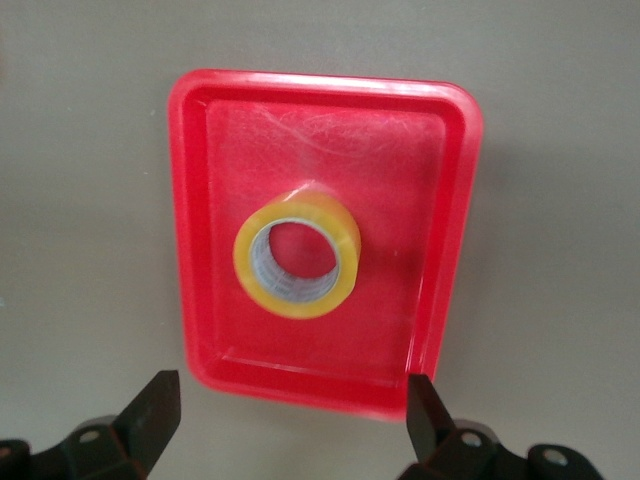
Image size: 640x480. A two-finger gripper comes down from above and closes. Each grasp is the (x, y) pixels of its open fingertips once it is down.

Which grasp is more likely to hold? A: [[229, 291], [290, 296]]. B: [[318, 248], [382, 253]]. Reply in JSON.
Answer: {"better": "B", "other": "finger_hits_object"}

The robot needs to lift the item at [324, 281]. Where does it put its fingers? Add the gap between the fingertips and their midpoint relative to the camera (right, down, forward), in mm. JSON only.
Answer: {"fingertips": [[323, 263], [362, 286]], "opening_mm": 43, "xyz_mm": [19, 32, 372]}

